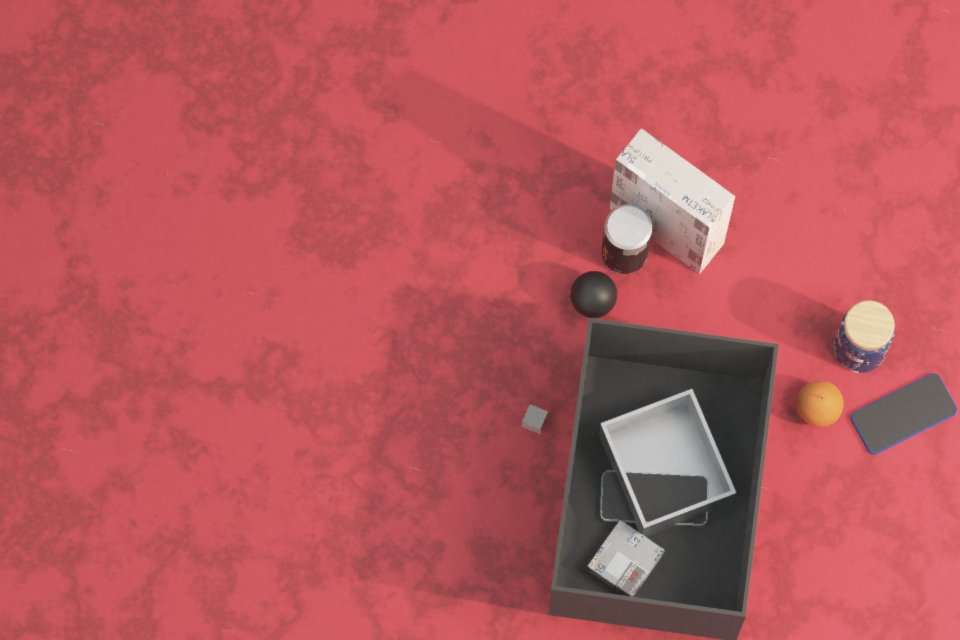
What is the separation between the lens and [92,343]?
4670 mm

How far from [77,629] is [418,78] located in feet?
3.054

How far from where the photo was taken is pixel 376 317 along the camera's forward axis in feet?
15.360

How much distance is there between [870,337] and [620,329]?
1.133ft

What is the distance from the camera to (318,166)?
4746mm

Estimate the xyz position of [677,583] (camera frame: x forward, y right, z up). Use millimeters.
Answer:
(4570, 272, -363)

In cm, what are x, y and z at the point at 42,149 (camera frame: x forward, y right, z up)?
(475.3, -62.7, 24.4)

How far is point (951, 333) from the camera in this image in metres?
4.676

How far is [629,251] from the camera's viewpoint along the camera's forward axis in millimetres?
4595

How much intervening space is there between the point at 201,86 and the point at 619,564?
925mm

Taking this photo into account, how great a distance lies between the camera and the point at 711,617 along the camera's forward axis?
442.2 cm

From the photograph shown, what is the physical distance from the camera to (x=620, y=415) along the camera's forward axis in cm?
463.8

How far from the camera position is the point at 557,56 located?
4795mm

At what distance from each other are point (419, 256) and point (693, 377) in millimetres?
425
